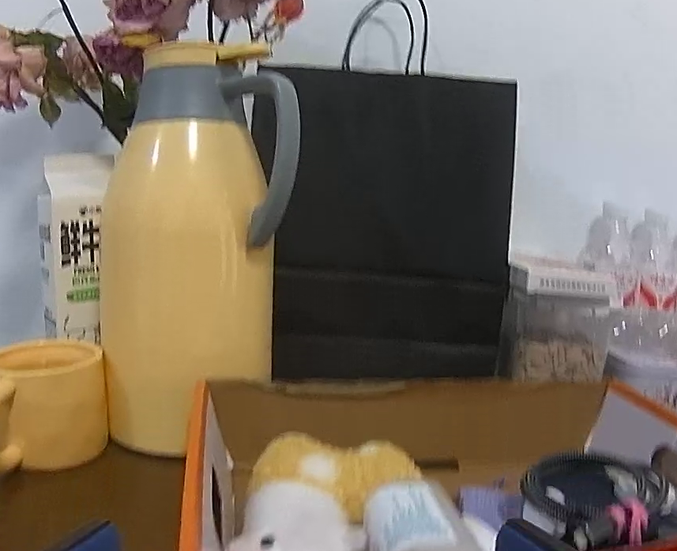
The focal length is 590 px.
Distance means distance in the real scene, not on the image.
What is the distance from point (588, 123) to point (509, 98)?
19.0cm

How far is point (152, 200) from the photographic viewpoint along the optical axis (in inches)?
15.76

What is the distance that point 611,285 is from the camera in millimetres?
523

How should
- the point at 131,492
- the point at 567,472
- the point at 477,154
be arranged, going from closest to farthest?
1. the point at 567,472
2. the point at 131,492
3. the point at 477,154

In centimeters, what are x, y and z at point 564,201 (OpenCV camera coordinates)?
(26.8, -9.6, 66.9)

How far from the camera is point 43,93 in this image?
1.510 feet

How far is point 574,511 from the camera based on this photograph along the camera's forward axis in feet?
0.891

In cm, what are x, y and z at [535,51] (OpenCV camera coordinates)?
(23.3, -27.4, 64.5)

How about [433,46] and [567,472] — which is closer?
[567,472]

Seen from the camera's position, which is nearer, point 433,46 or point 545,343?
point 545,343

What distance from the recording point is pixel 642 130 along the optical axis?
2.159 ft

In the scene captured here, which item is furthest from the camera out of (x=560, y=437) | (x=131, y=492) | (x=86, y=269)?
(x=86, y=269)

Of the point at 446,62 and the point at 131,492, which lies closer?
the point at 131,492

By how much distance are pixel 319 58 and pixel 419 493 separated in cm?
52.2

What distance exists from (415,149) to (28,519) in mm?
448

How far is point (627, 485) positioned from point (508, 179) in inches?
12.93

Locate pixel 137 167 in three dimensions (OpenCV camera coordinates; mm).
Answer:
(-143, -82, 406)

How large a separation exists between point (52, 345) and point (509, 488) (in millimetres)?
377

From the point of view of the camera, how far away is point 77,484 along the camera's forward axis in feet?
1.188

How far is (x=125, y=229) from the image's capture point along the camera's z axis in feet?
1.328

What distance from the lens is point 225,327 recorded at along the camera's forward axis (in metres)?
0.420

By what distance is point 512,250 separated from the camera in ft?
2.214
